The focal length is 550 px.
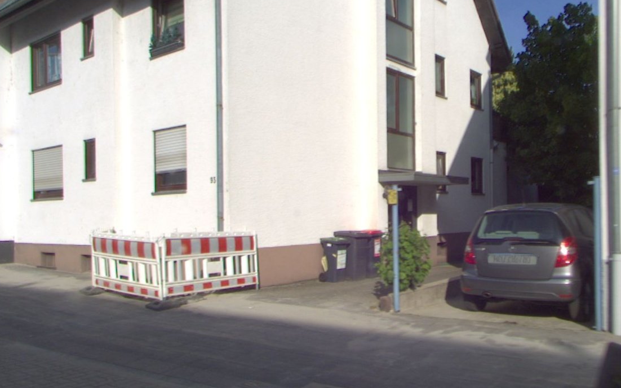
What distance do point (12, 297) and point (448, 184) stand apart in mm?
10048

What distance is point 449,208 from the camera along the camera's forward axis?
1655 centimetres

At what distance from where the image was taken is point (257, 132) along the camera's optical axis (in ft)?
35.8

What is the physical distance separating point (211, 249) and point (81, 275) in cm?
493

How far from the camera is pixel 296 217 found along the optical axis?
458 inches

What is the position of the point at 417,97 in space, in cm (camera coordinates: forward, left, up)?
(1460, -286, 247)

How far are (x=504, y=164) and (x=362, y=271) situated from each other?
991cm

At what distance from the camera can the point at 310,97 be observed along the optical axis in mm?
12014

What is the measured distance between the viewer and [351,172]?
13079 millimetres

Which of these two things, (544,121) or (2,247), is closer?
(2,247)

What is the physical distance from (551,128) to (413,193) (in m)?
5.17

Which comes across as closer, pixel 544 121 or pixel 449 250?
pixel 449 250

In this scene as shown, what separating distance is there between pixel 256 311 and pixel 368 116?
6414 millimetres

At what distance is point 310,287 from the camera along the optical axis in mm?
10881

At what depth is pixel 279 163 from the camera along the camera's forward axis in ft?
37.1

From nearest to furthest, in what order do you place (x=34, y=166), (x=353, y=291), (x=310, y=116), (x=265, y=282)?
1. (x=353, y=291)
2. (x=265, y=282)
3. (x=310, y=116)
4. (x=34, y=166)

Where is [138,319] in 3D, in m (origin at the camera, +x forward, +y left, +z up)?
(8.15, 2.47, -1.74)

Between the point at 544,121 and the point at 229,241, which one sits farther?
the point at 544,121

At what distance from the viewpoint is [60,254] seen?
47.0 ft

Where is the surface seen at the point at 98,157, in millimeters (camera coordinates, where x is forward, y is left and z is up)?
(13114, 4824, 797)

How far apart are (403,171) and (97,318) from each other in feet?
26.4

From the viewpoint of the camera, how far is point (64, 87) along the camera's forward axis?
1431 cm

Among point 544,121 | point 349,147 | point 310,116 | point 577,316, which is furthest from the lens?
point 544,121
